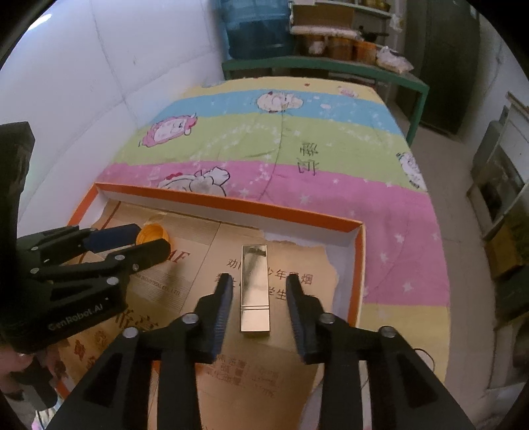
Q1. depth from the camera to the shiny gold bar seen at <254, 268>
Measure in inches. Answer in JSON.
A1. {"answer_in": 5.1}

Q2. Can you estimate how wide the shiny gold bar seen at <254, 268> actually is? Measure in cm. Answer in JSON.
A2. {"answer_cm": 1.7}

